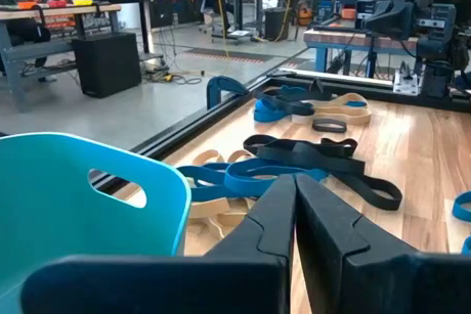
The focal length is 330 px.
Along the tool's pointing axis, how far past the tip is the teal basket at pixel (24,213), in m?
~0.130 meters
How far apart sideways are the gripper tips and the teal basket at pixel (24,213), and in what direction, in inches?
8.1 inches to the left
